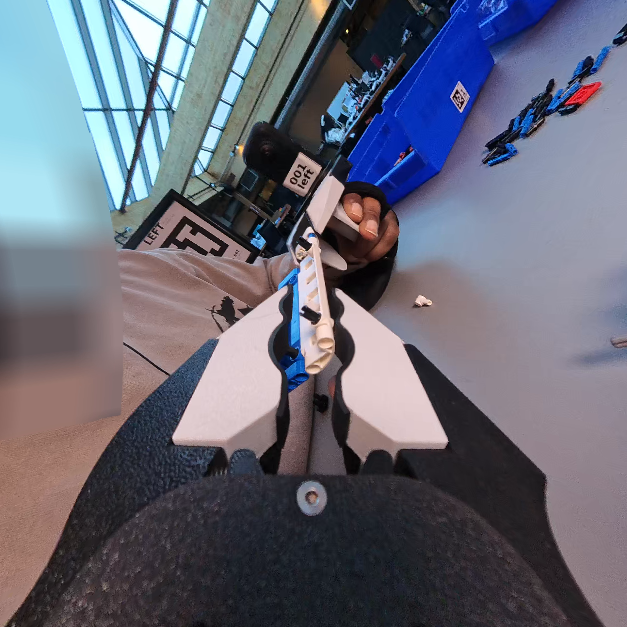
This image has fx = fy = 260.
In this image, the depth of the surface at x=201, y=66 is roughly 409 centimeters.
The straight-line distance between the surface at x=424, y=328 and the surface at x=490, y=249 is 8 centimeters.
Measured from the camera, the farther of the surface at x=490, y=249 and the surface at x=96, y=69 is the surface at x=96, y=69.
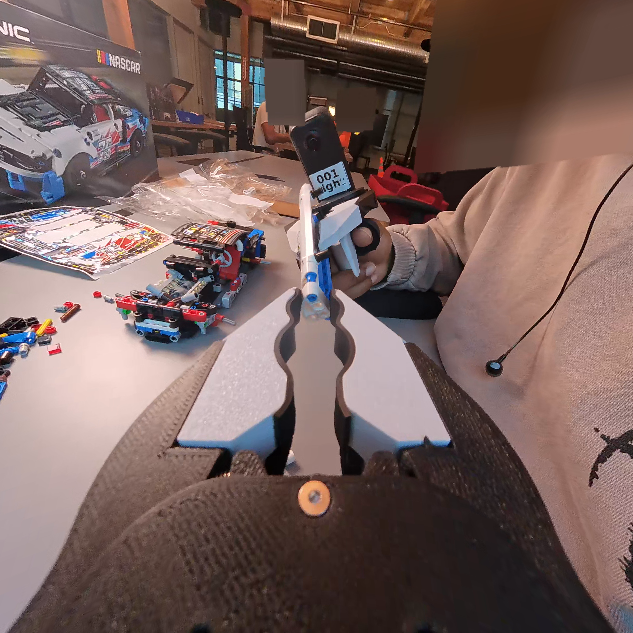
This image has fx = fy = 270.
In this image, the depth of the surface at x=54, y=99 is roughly 41 centimeters.
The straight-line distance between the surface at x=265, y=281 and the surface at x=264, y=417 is 34 centimeters.
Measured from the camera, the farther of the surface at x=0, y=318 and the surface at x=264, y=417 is the surface at x=0, y=318.
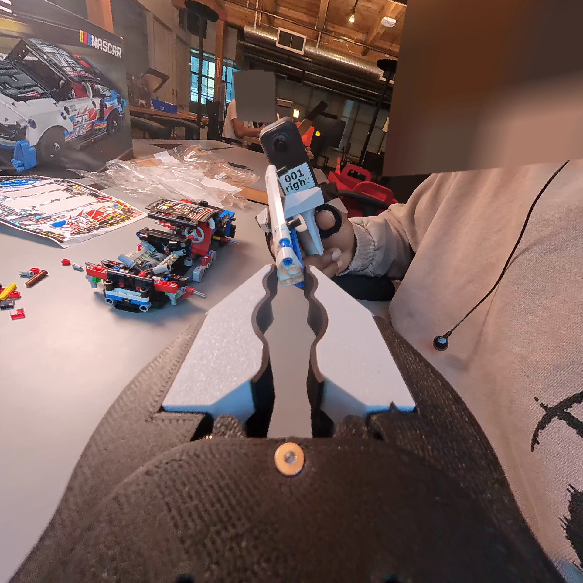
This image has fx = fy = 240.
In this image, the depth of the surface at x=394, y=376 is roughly 7 centimeters.
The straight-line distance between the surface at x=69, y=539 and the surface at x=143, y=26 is 669 centimeters.
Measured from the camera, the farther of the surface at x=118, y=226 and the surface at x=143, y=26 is the surface at x=143, y=26.
